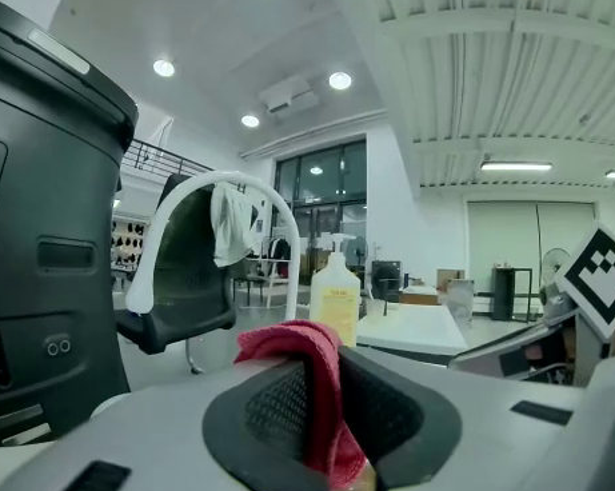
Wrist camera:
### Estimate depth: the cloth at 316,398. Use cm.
It's 8.8cm away.

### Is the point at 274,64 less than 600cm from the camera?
Yep

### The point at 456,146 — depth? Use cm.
Somewhere near 251.2cm.

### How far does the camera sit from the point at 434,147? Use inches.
Somewhere near 106.2in.

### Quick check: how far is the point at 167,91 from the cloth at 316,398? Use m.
Best guess: 6.540m.

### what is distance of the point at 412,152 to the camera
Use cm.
Depth: 273.1cm.

